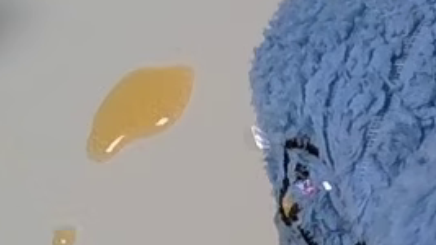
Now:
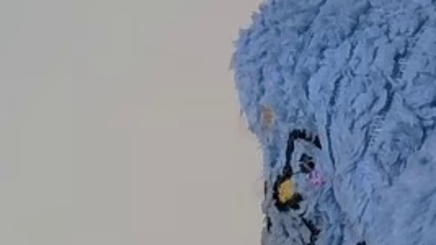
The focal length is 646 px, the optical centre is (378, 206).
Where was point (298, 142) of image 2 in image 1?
moved
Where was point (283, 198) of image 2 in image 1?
moved
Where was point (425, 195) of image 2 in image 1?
moved
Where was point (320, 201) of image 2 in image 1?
moved
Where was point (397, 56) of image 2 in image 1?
moved
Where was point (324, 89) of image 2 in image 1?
moved
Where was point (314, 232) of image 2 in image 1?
moved
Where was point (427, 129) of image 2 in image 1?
moved
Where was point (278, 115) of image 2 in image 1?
moved
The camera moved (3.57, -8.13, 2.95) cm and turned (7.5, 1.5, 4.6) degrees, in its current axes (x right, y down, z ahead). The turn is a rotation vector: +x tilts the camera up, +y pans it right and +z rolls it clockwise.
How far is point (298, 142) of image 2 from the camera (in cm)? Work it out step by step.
In image 1: it moved, so can't triangulate
Depth by eye ≈ 12.0 cm
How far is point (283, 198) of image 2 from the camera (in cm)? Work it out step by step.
In image 1: it moved, so can't triangulate
Depth by eye ≈ 12.2 cm
